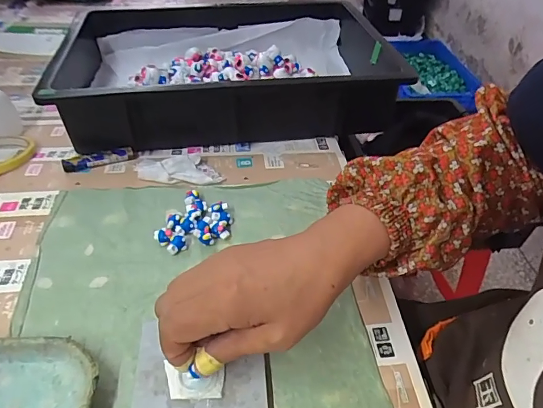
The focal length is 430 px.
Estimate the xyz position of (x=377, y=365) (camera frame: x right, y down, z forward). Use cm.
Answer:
(8.6, 13.1, 34.5)

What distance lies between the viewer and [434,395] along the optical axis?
0.33m

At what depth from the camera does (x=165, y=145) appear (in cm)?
54.5

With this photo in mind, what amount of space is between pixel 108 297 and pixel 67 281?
0.141 ft

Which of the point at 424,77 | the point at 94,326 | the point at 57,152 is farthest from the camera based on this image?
the point at 424,77

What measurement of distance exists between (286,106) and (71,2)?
0.73 m

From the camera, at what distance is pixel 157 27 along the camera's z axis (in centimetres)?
69.5

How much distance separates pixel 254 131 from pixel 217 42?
0.28 metres

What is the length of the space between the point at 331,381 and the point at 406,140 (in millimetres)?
767

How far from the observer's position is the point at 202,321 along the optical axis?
0.27 m

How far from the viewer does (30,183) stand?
48.7cm

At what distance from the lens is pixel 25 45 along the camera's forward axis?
2.632 feet

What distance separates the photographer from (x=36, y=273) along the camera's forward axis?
0.39 m

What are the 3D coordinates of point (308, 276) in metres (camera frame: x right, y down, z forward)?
(0.024, 0.048, 0.281)

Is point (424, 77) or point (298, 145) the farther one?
point (424, 77)

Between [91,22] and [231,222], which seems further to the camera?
[91,22]

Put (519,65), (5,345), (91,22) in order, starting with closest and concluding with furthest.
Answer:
(5,345) → (91,22) → (519,65)

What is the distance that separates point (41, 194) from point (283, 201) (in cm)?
26.6

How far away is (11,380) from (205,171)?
0.915 feet

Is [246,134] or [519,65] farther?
[519,65]

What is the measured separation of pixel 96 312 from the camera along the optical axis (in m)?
0.37

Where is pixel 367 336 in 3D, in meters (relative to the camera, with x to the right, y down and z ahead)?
(0.081, 0.112, 0.358)

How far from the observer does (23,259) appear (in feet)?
1.35
